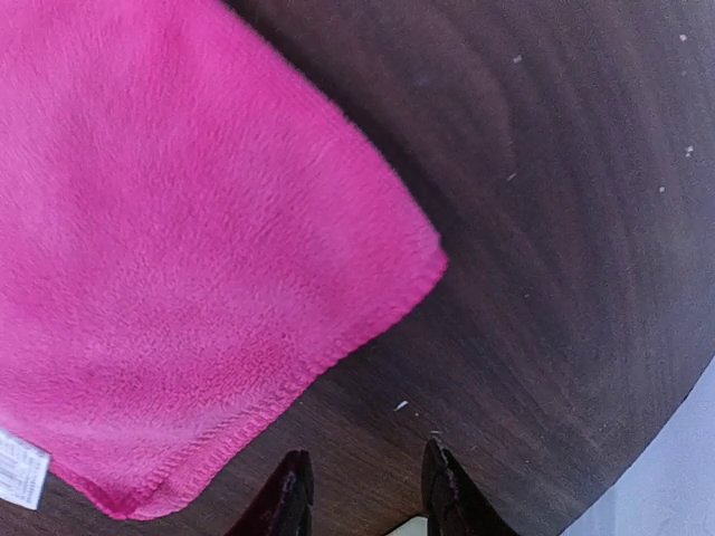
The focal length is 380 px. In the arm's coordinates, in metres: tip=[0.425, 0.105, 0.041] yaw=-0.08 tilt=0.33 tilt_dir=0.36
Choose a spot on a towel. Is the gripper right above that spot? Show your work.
Towel: pixel (209, 239)
Spot straight below the gripper: (340, 405)
Error right in the picture ~ -0.032 m
Error up in the picture ~ 0.061 m
Picture right, in the arm's axes = (cos(yaw), sin(yaw)) = (cos(-0.08), sin(-0.08)) = (0.997, -0.080)
Picture up, in the arm's axes = (-sin(yaw), cos(yaw)) = (0.080, 0.997)
Move = error right * picture right + error up * picture up = -0.032 * (0.997, -0.080) + 0.061 * (0.080, 0.997) = (-0.027, 0.063) m
Goal = tip + move = (0.425, 0.105) + (-0.027, 0.063) = (0.398, 0.168) m
Length of the move = sqrt((-0.027)**2 + 0.063**2) = 0.069 m
Lined up (within 0.02 m)? 0.069 >= 0.02, so no
